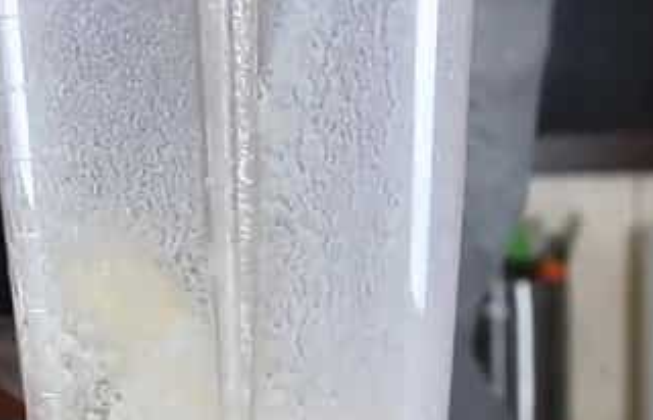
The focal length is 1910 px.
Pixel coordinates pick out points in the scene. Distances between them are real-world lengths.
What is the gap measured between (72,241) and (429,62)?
4.7 inches

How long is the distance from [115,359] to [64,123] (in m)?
0.07

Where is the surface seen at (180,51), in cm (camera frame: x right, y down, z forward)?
(-4, -5, 56)

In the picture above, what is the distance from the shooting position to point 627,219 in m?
1.91

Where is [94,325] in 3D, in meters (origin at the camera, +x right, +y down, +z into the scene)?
(-0.07, 0.03, 0.57)

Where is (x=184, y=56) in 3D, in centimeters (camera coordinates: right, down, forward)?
(-4, -4, 56)

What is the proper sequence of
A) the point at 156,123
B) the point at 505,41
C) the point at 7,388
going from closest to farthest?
the point at 156,123
the point at 7,388
the point at 505,41

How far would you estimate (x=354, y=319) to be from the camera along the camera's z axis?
58 cm

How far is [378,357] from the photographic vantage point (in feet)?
1.90

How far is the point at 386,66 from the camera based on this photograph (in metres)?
0.57

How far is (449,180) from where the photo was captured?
59 centimetres

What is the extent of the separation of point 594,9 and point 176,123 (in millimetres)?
1351

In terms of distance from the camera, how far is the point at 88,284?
57 cm

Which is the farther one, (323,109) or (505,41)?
(505,41)

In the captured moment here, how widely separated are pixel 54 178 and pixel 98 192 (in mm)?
15

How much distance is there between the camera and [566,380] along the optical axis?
182cm

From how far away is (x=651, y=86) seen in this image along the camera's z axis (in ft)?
6.18

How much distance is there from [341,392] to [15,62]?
14 centimetres

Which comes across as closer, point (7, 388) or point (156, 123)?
point (156, 123)

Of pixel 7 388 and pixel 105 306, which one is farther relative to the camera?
pixel 7 388

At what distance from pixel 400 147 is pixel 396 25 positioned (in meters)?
0.04

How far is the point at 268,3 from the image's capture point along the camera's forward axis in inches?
22.0

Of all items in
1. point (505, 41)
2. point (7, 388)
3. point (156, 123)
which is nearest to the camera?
point (156, 123)
